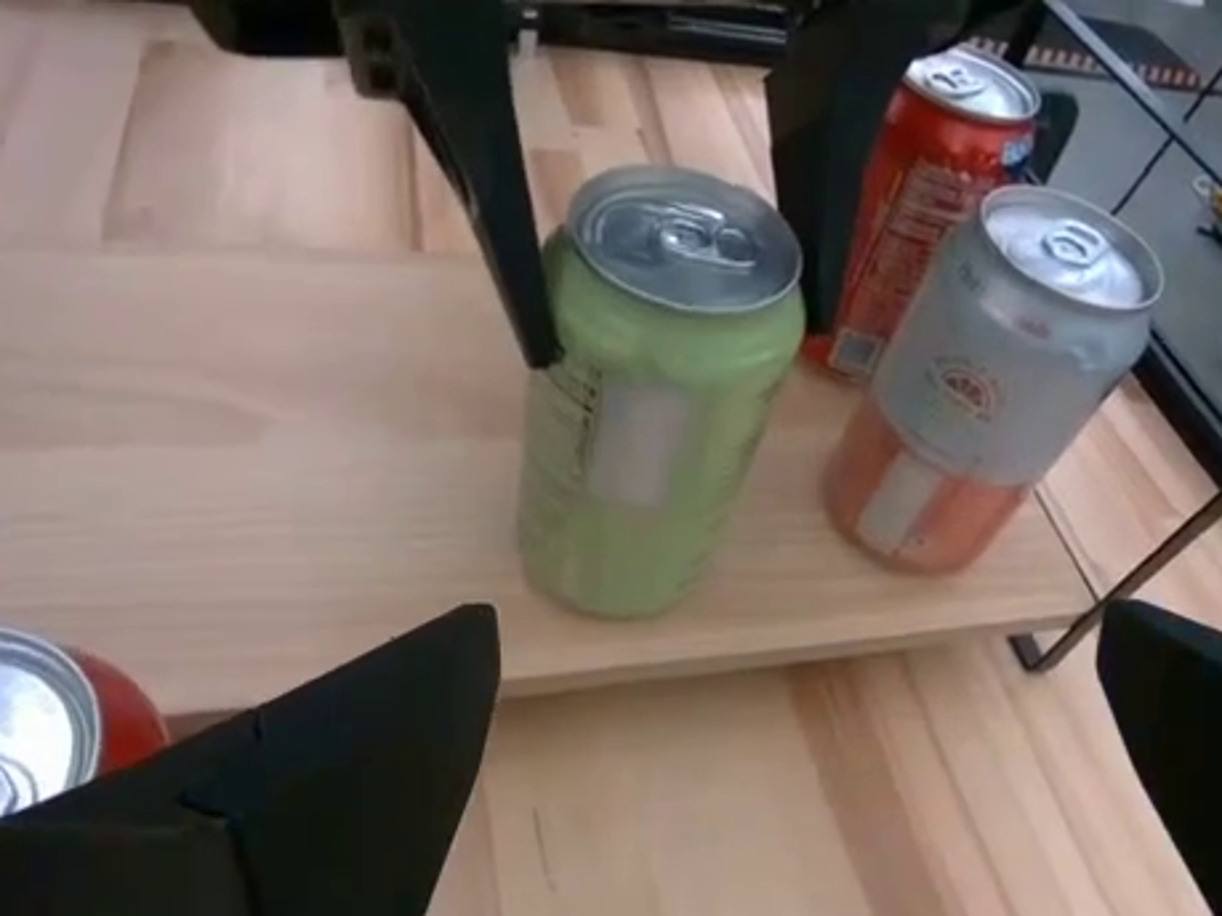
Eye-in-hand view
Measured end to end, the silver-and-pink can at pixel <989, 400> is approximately 13 cm.
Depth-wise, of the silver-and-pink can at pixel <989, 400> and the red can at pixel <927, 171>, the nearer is the silver-and-pink can.
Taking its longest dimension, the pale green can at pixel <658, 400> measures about 13 cm.
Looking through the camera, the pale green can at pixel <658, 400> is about 20 cm away.
